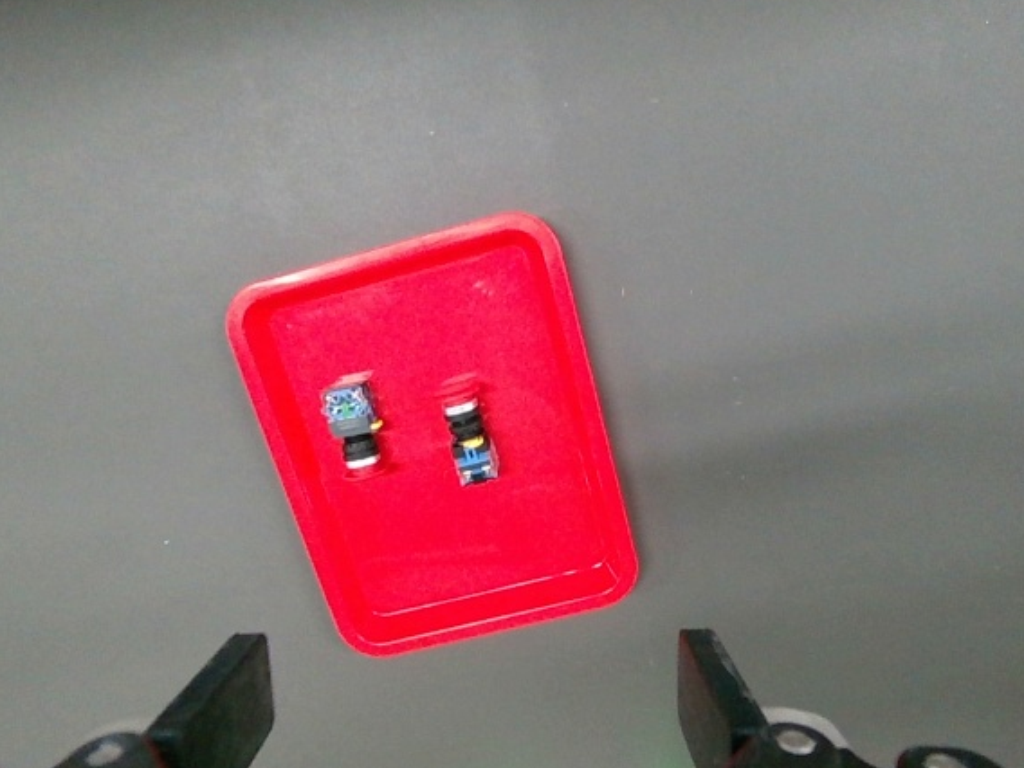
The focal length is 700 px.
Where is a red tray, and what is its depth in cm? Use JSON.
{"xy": [426, 559], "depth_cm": 61.9}
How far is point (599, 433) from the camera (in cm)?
56.6
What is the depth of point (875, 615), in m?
0.626
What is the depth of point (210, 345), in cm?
57.2
